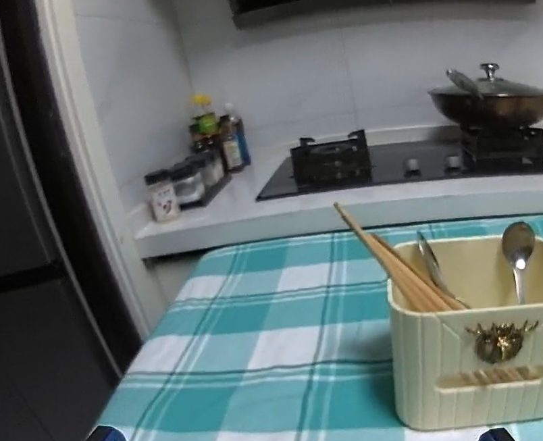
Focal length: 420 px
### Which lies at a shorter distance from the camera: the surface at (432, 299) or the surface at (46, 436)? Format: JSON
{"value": "surface at (432, 299)"}

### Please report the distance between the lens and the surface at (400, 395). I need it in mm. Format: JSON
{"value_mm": 315}

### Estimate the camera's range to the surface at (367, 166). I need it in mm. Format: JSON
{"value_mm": 949}

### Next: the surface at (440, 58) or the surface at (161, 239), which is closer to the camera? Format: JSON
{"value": "surface at (161, 239)"}

